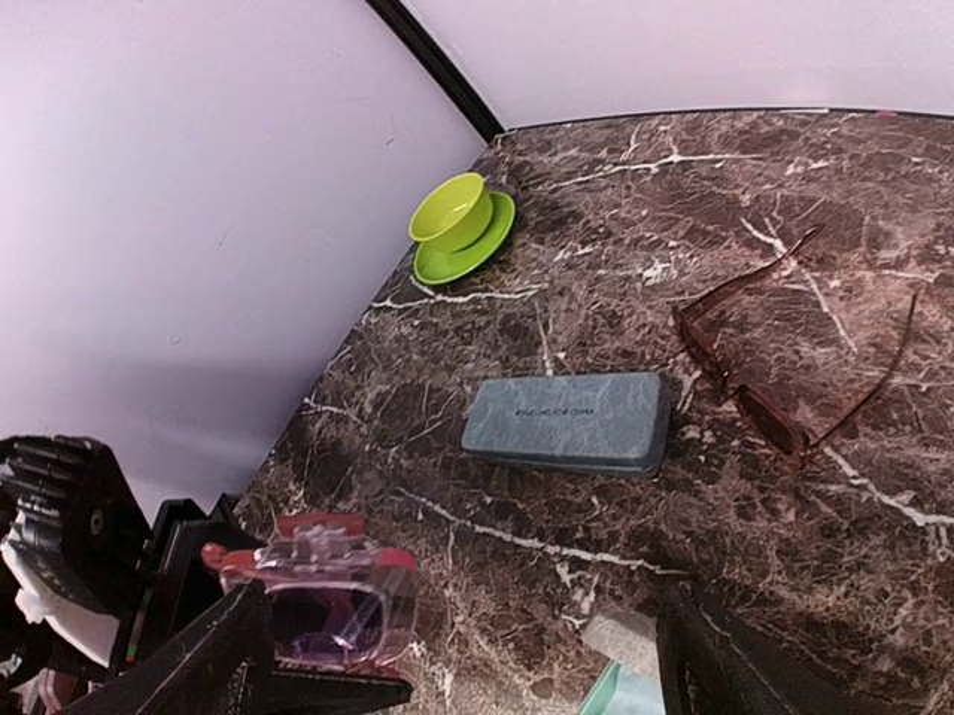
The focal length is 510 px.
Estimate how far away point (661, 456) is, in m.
0.325
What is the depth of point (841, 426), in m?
0.260
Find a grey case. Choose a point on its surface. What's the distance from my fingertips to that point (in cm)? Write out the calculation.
Where the fingertips would meet: pixel (464, 617), depth ≈ 9.4 cm
Grey case: pixel (582, 423), depth ≈ 34.8 cm
Ahead = object depth - fingertip depth = 34.8 - 9.4 = 25.4 cm
Right of the fingertips ≈ 8.3 cm
Down from the fingertips ≈ -0.7 cm
Distance = sqrt(ahead^2 + right^2 + down^2) = sqrt(25.4^2 + 8.3^2 + (-0.7)^2) = 26.7 cm
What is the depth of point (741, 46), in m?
0.416
